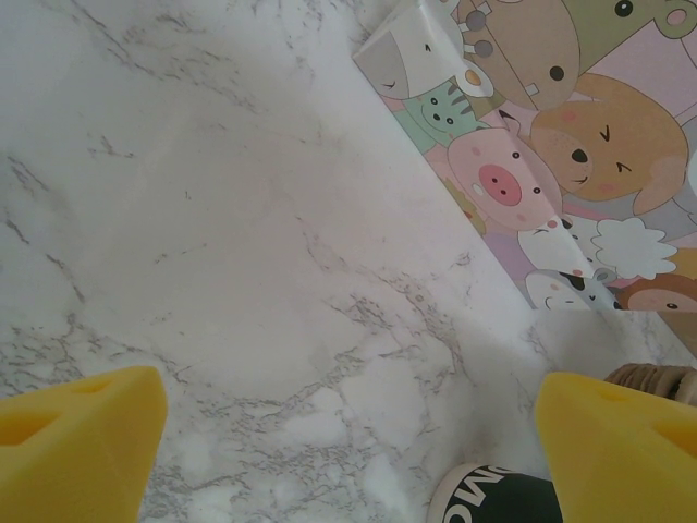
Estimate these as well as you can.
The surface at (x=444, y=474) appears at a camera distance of 244mm.
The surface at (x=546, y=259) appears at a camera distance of 254mm.
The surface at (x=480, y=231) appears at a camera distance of 271mm.
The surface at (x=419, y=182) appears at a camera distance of 248mm.
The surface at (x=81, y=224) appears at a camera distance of 152mm.
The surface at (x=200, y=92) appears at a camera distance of 179mm.
